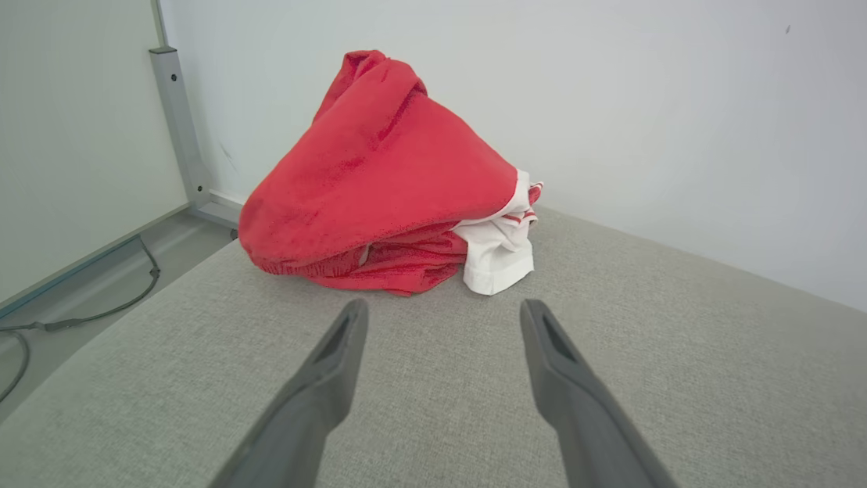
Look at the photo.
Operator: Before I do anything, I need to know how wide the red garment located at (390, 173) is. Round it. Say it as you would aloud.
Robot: Fourteen centimetres.
